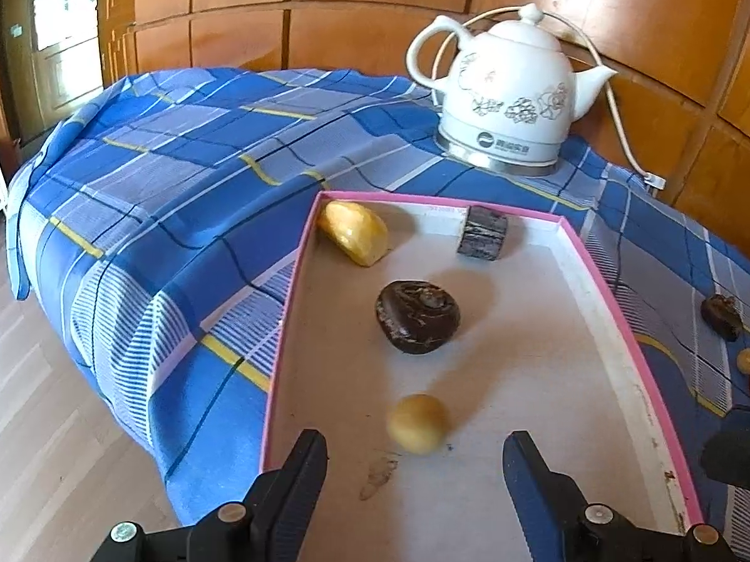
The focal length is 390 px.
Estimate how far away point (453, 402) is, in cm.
19.1
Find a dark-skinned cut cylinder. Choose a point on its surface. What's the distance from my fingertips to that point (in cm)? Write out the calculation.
Where the fingertips would meet: at (412, 437), depth ≈ 13.1 cm
Dark-skinned cut cylinder: at (484, 233), depth ≈ 24.5 cm
Forward = object depth - fingertip depth = 24.5 - 13.1 = 11.4 cm
Right of the fingertips ≈ 4.7 cm
Down from the fingertips ≈ -10.3 cm
Distance = √(forward² + right² + down²) = √(11.4² + 4.7² + (-10.3)²) = 16.1 cm
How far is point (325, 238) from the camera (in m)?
0.26
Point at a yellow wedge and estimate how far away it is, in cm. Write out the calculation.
Position in the image: (354, 233)
Edges: (338, 248), (373, 211)
Apparent span = √((373 - 338)² + (248 - 211)²) = 51 px
Real span ≈ 3.3 cm
Distance from the camera = focal length · real span / apparent span = 390 · 3.3 / 51 = 25.2 cm
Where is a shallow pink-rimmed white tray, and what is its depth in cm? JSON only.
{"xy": [531, 348], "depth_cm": 22.2}
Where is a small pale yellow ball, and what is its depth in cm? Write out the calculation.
Position in the image: (418, 423)
Edges: (389, 416), (448, 431)
Apparent span = √((448 - 389)² + (431 - 416)²) = 61 px
Real span ≈ 2.6 cm
Distance from the camera = focal length · real span / apparent span = 390 · 2.6 / 61 = 16.6 cm
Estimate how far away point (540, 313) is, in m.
0.24
